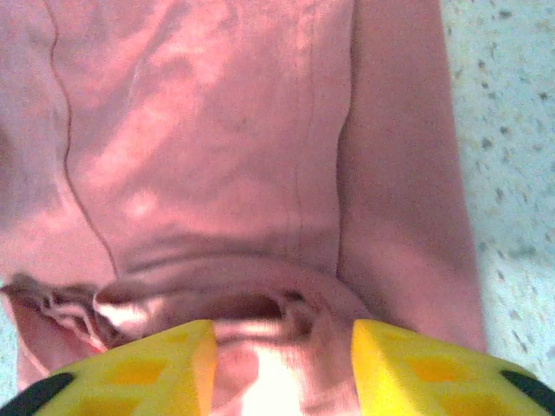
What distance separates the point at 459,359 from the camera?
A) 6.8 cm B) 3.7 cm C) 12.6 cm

A

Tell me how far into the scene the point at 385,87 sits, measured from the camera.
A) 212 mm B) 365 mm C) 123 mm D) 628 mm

C

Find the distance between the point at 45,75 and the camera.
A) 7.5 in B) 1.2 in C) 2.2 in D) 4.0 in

A

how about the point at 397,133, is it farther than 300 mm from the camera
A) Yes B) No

B

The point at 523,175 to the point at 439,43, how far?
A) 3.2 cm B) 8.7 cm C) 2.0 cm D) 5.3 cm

D

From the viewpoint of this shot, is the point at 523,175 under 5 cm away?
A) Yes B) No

B

